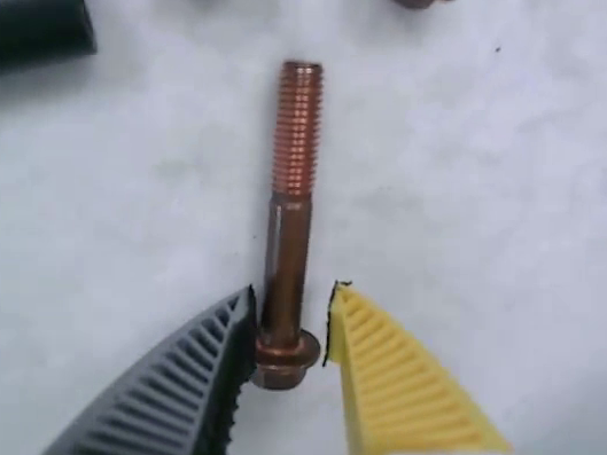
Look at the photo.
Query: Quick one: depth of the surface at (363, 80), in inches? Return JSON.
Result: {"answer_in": 4.9}
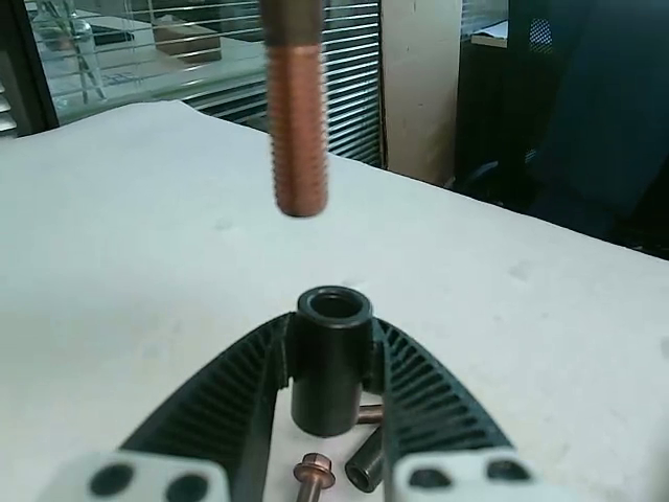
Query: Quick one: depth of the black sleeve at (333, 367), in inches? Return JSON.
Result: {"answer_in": 5.0}
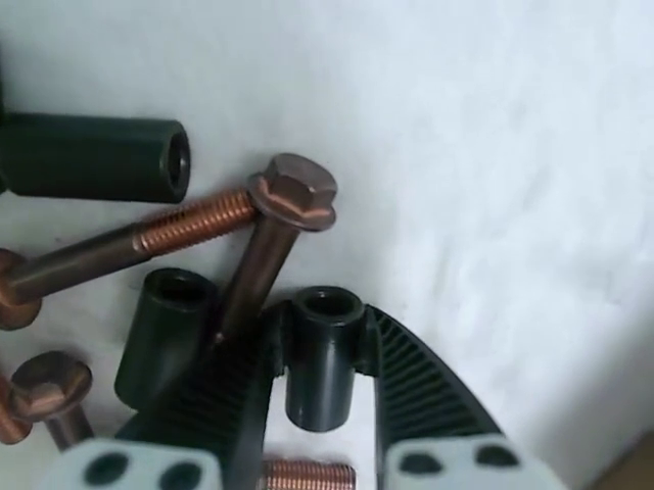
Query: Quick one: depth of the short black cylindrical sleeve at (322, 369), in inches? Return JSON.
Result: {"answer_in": 4.6}
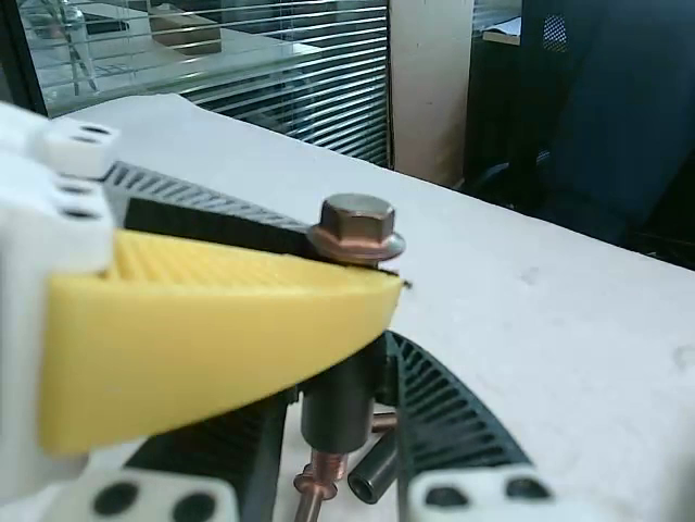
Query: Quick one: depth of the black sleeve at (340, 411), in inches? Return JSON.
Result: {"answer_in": 4.9}
